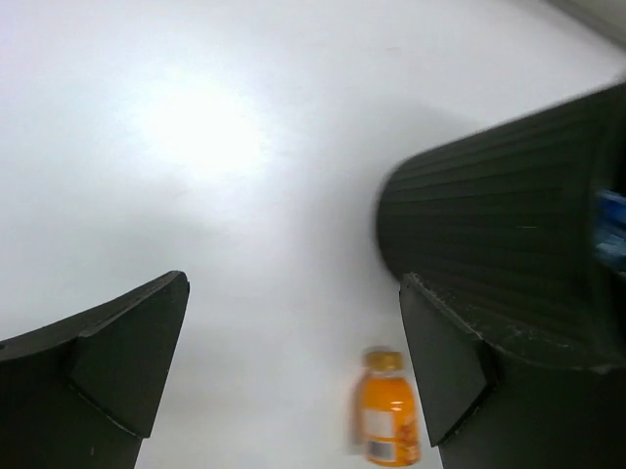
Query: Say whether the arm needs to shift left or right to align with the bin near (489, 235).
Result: right
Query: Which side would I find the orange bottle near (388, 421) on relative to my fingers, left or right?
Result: right
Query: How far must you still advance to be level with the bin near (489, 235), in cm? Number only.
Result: 9.2
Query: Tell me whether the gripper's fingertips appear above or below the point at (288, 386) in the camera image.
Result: above
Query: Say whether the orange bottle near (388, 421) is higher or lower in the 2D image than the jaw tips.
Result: lower
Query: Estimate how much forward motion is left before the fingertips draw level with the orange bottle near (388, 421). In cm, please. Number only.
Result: 2.8
